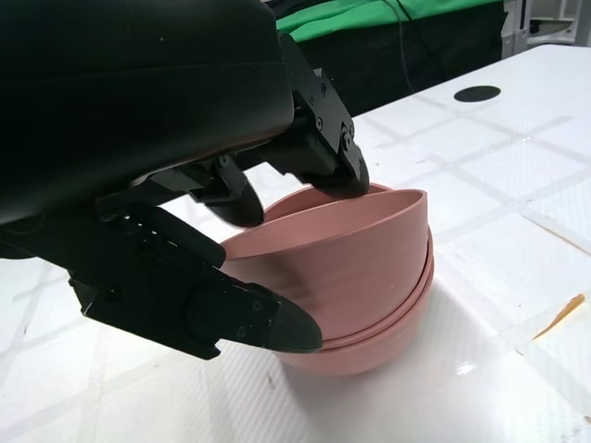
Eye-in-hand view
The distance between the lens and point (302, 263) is 0.141 m.
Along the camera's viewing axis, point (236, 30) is 0.074 m out.
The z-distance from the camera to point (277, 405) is 0.215 m.
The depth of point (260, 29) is 0.079 m.
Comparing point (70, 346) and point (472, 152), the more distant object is point (472, 152).
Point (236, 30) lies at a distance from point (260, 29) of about 0.008 m.
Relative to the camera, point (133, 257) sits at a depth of 0.084 m.
